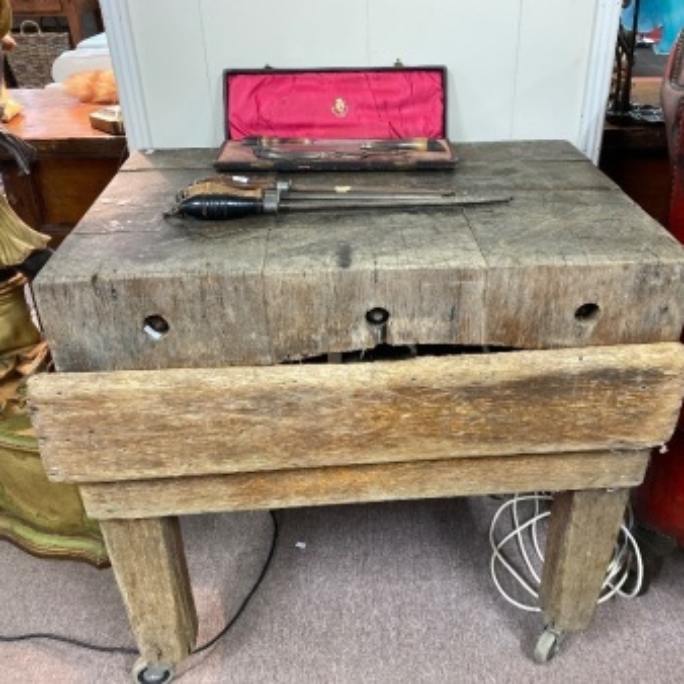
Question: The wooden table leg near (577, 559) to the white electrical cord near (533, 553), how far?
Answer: Taking depth into account, the wooden table leg near (577, 559) and the white electrical cord near (533, 553) are 0.33 meters apart.

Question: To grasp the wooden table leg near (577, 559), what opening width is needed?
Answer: The width across the wooden table leg near (577, 559) works out to 0.10 meters.

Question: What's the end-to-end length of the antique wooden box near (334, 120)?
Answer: The length of the antique wooden box near (334, 120) is about 0.37 meters.

